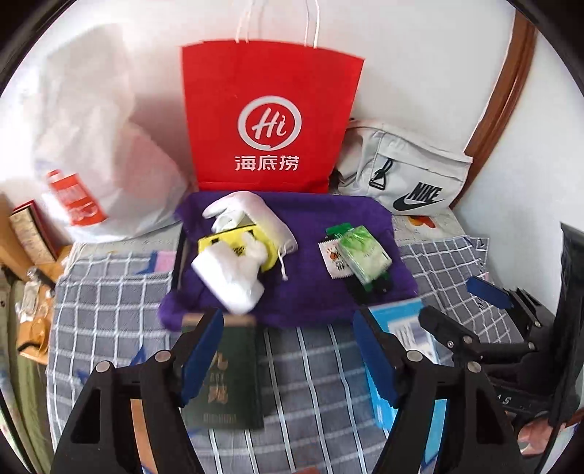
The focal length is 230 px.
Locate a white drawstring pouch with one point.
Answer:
[270,222]

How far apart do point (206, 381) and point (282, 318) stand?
0.370ft

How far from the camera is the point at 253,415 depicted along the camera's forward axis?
163 mm

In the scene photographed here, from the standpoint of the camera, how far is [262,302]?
0.28 meters

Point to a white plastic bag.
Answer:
[95, 146]

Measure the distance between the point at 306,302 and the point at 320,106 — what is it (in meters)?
0.27

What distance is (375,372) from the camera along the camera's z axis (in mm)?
83

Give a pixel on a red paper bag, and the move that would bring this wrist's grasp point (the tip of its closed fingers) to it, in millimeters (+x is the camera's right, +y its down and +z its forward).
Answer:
[270,117], offset (-23, -213, 123)

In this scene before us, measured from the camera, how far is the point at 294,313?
283 millimetres

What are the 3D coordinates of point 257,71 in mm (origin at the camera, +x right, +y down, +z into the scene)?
(-37, -214, 197)

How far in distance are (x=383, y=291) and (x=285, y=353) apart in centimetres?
17.1

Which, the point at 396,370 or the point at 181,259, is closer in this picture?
the point at 396,370

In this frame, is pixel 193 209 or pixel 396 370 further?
pixel 193 209

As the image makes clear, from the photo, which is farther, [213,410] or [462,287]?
[462,287]

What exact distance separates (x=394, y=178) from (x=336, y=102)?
18.4cm

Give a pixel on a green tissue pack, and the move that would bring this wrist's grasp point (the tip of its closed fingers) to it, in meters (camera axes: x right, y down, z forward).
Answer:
(365, 255), offset (0.110, -0.031, 0.176)

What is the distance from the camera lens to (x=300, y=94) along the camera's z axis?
0.23m

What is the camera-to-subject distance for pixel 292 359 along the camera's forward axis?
9.98 inches

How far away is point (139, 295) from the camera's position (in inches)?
10.32

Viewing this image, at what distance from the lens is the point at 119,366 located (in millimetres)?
203

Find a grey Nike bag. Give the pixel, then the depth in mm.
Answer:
(409, 175), 354 mm

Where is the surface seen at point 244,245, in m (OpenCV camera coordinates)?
(-0.054, -0.010, 0.274)

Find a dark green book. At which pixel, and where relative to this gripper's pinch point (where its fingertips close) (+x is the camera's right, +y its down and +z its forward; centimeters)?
[223,383], offset (-6.0, 8.5, 4.4)
